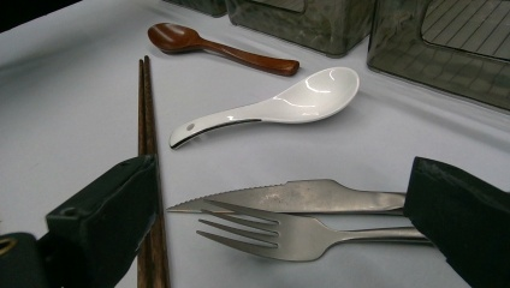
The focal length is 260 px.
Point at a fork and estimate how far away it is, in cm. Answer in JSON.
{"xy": [298, 238], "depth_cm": 12.8}
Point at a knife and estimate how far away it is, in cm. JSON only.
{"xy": [304, 196], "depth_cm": 14.1}
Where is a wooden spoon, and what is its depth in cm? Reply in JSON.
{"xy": [175, 39], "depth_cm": 26.5}
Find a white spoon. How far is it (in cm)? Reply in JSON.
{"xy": [322, 93], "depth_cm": 17.6}
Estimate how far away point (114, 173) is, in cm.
7.1
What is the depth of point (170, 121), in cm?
20.6
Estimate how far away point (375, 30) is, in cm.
18.0
